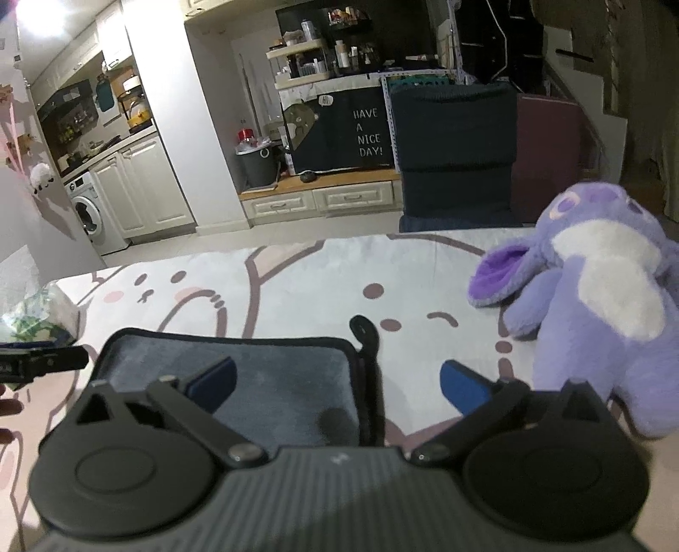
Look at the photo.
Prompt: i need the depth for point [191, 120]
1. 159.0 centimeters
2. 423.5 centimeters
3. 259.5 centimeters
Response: 1

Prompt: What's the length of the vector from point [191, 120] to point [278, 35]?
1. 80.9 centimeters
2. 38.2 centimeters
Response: 1

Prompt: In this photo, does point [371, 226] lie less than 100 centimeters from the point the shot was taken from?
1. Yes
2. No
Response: 2

